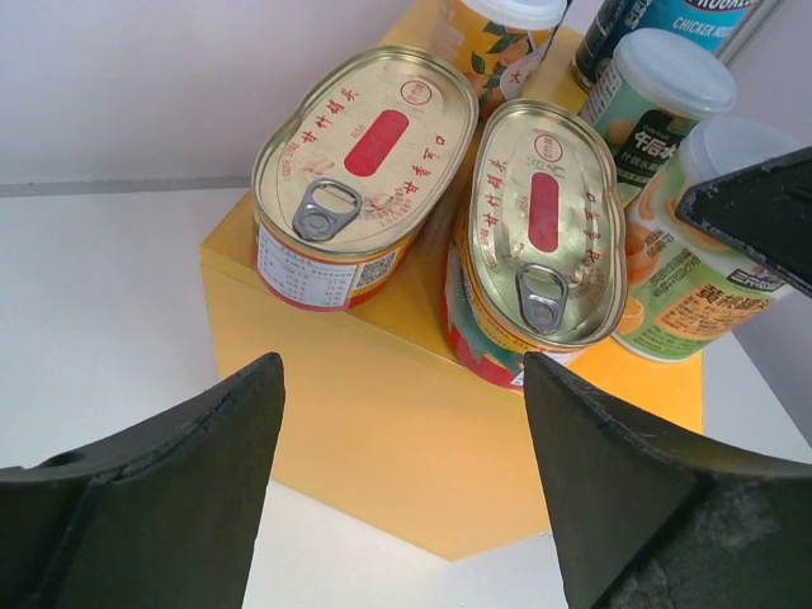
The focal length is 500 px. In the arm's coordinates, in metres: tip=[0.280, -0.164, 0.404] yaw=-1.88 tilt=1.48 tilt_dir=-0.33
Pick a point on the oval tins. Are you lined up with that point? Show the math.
Oval tins: at (362, 165)
Where the gripper would land if lowered straight down: (304, 555)
Gap right in the image ≈ -0.016 m, ignoring height (the point only appears right of the landing spot because of the viewpoint)
Gap up in the image ≈ 0.093 m
Image right, in the arm's axes = (cos(yaw), sin(yaw)) = (cos(-1.88), sin(-1.88)) = (-0.304, -0.953)
Image up, in the arm's axes = (-sin(yaw), cos(yaw)) = (0.953, -0.304)
Move = gap right × image right + gap up × image up = -0.016 × (-0.304, -0.953) + 0.093 × (0.953, -0.304) = (0.093, -0.013) m
New position = tip + move = (0.280, -0.164) + (0.093, -0.013) = (0.373, -0.177) m
Length of the move = √(0.093² + (-0.013)²) = 0.094 m
Lined up (within 0.02 m)? 0.094 ≥ 0.02, so no
